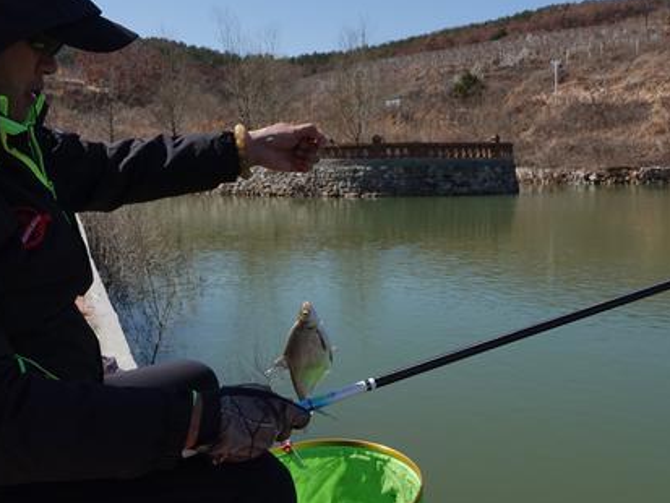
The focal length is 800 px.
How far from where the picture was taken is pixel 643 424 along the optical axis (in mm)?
5518

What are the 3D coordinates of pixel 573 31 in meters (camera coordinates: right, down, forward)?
(17.22, -15.89, 57.97)

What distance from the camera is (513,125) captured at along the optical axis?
130 ft

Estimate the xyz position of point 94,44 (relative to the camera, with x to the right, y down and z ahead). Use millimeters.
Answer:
(-486, -419, 1602)

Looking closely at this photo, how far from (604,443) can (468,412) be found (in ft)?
3.13

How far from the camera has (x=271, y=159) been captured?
2543 mm

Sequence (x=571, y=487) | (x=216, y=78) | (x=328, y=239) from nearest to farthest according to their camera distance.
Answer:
1. (x=571, y=487)
2. (x=328, y=239)
3. (x=216, y=78)

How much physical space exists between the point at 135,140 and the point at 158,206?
17.2 m

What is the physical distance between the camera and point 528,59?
50.1m

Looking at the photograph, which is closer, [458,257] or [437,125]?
[458,257]

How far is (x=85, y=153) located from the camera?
7.57 ft

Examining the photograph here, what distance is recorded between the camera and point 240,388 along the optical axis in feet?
5.38

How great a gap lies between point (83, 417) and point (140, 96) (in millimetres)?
46987

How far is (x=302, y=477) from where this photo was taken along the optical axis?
9.14 feet

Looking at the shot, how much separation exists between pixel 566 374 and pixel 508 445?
1.57 meters

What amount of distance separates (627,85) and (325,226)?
91.9 feet

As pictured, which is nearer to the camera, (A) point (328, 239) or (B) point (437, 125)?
(A) point (328, 239)

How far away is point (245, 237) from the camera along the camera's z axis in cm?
1554

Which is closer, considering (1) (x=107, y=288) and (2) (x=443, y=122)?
(1) (x=107, y=288)

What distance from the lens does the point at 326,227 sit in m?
17.3

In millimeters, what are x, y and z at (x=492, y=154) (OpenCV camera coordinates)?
(5056, -3109, 25831)

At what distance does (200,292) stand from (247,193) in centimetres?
1677

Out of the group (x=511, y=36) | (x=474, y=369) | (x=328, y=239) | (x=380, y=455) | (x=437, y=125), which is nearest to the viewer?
(x=380, y=455)
